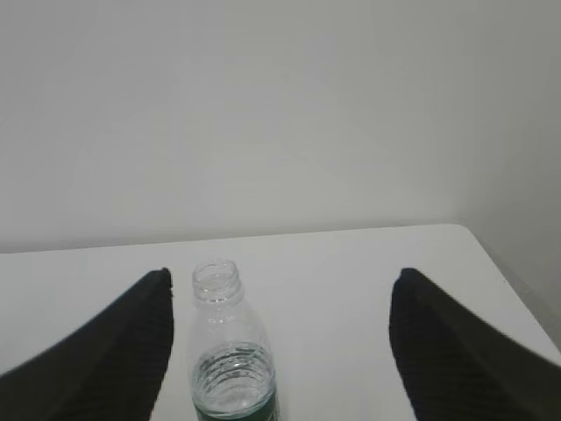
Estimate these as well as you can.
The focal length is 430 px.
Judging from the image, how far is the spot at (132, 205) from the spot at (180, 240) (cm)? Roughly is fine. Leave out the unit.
8

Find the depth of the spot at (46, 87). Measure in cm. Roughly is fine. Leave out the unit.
51

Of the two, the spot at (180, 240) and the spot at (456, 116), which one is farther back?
spot at (180, 240)

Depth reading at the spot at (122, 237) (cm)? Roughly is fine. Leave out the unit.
63

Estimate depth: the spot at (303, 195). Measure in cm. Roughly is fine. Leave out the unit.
60

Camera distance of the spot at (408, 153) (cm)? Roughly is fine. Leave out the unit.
56

